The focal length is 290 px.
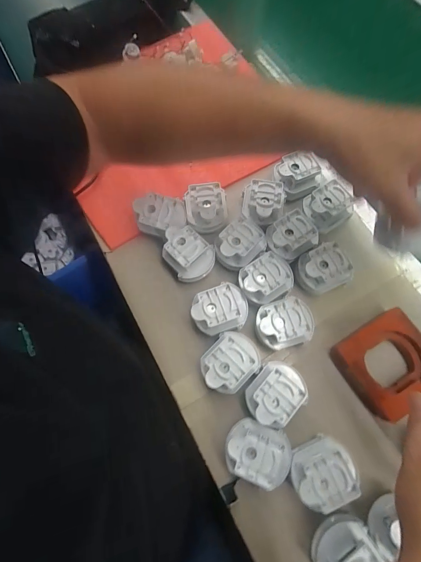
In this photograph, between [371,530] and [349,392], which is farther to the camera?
[349,392]

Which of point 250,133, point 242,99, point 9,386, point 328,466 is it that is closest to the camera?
point 9,386

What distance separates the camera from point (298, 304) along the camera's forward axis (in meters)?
0.35

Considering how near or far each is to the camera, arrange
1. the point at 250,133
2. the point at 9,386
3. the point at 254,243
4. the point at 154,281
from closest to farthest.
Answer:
the point at 9,386, the point at 250,133, the point at 254,243, the point at 154,281

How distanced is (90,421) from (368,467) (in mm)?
316

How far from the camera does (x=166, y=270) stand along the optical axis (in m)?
0.42

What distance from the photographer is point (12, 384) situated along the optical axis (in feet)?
0.60

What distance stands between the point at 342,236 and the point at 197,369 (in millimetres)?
275

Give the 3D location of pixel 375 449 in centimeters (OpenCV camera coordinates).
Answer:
(19.5, 19.9, 34.4)

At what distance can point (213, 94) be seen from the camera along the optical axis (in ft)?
0.75

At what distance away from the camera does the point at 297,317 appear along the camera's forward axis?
343mm

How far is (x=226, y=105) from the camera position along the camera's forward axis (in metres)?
0.23

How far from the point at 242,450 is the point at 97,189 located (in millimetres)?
403

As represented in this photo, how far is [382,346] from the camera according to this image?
369 millimetres

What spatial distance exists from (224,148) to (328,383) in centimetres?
32.8

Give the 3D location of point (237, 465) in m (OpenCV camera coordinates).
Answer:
(0.028, 0.189, 0.297)

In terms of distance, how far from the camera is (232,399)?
359mm

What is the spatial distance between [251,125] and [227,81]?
42 millimetres

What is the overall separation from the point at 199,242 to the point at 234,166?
15.4 cm

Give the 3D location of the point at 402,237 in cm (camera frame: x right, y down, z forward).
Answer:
(18.5, -4.2, 28.0)

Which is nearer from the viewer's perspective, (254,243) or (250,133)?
(250,133)

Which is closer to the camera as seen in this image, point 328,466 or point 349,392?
point 328,466

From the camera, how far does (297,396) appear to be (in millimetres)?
314
